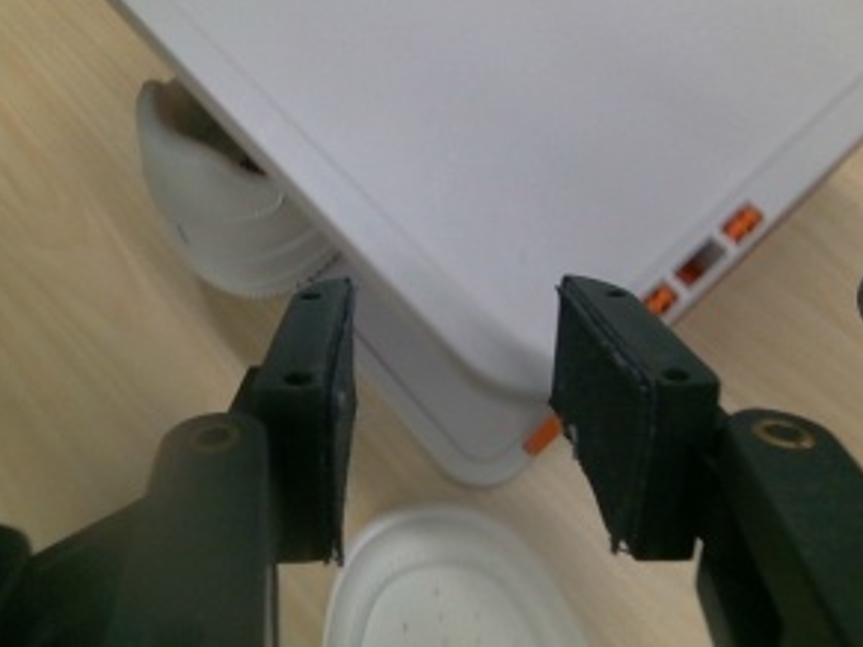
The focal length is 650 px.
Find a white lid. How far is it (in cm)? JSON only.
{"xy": [446, 583], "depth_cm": 21.2}
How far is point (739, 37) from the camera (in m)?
0.15
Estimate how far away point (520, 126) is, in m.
0.15
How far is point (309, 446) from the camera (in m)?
0.07
